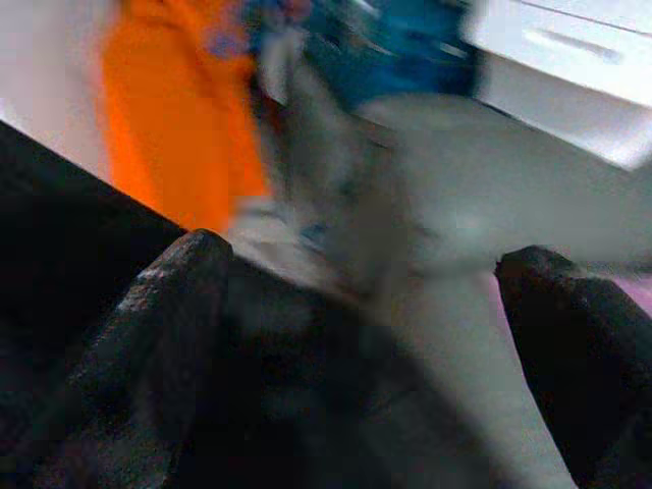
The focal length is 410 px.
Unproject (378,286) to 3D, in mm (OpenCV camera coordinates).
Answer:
(112, 100, 928)

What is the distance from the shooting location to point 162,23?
2.073 ft

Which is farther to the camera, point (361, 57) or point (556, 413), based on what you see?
point (361, 57)

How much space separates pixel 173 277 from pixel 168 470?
3.2 centimetres

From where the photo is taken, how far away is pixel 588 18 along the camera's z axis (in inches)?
25.44

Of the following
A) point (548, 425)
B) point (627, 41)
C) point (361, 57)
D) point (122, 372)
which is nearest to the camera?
point (122, 372)

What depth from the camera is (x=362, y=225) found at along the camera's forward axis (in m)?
0.953

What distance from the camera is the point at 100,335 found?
0.061 metres

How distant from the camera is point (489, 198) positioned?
0.612m

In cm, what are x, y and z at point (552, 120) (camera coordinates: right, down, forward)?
(41.5, -22.6, 76.1)

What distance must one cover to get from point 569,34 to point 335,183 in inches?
21.32

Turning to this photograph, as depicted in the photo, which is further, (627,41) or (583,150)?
(583,150)

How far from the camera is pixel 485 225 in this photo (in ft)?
1.979

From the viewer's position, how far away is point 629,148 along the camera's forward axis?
2.262ft

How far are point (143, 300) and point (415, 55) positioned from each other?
93.1cm

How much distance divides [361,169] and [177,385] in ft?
2.900

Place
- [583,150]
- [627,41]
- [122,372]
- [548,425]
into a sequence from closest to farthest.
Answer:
[122,372] < [548,425] < [627,41] < [583,150]

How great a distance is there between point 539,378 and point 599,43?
753 mm

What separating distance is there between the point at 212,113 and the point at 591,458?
83.0 centimetres

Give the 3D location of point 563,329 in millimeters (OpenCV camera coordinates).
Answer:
(43, 16, 75)

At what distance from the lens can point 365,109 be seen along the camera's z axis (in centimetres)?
87.3

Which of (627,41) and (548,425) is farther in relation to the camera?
(627,41)

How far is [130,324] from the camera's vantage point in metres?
0.063
